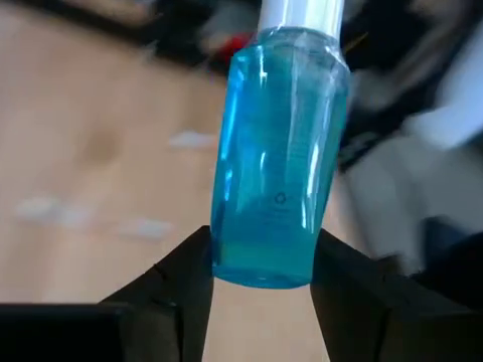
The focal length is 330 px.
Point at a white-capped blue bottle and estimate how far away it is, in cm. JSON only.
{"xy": [284, 115], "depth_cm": 8.2}
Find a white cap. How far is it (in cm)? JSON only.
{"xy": [313, 14], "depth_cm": 8.6}
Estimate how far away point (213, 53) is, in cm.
72.4
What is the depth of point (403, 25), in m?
0.671
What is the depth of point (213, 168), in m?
0.540
